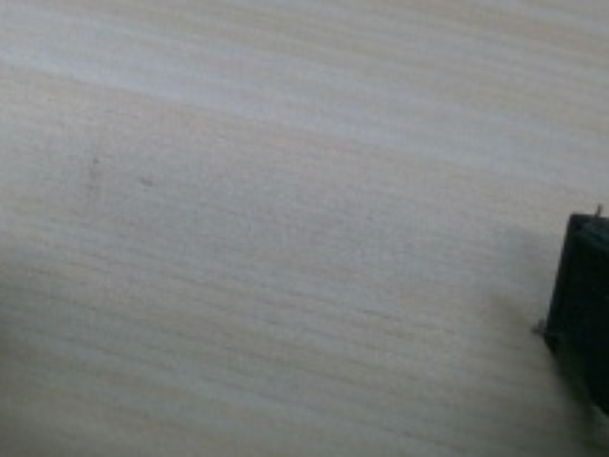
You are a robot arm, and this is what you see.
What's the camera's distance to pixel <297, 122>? About 11.6 centimeters
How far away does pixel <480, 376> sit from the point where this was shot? About 10.3 centimeters
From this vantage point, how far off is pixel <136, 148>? About 10.9 centimeters
